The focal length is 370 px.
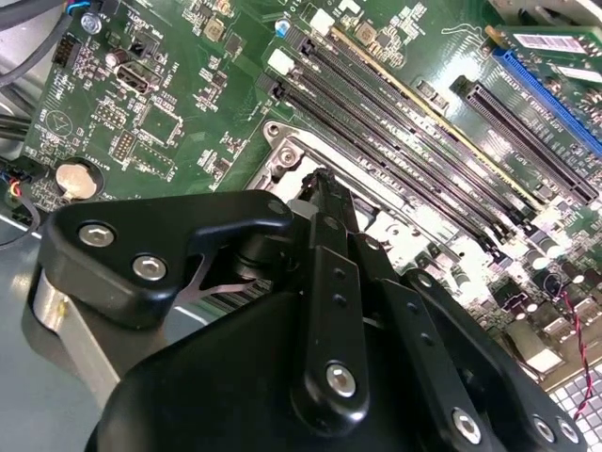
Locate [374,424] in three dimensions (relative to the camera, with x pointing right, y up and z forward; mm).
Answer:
(14, -37, 68)

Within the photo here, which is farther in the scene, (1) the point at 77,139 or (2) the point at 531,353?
(2) the point at 531,353

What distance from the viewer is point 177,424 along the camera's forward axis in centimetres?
5.4

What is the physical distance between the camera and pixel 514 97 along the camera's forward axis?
0.17 meters

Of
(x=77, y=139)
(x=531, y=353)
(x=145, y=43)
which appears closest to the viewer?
(x=145, y=43)

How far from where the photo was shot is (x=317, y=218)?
121 mm

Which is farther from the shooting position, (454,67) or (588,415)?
(588,415)

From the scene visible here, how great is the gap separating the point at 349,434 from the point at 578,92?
0.14 metres

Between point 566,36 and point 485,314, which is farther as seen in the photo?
point 485,314

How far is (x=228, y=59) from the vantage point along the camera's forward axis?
16.4 centimetres

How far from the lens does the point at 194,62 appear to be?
165 millimetres

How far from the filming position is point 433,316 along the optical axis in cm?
10.8

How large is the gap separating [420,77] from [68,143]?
0.17 meters

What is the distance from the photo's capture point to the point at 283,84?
0.536 ft

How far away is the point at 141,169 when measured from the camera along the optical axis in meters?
0.19

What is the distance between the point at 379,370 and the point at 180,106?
0.15 meters

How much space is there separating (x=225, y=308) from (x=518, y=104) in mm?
193

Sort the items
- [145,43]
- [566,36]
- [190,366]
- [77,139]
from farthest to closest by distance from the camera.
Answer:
[77,139] > [145,43] > [566,36] > [190,366]

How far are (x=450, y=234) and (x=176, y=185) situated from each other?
0.15 meters

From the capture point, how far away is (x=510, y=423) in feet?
0.27

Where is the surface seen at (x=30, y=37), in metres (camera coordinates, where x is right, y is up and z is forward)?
(-0.127, 0.088, 0.174)

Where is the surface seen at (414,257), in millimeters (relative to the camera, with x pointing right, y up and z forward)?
(66, -20, 214)

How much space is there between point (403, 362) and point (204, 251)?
0.180 feet
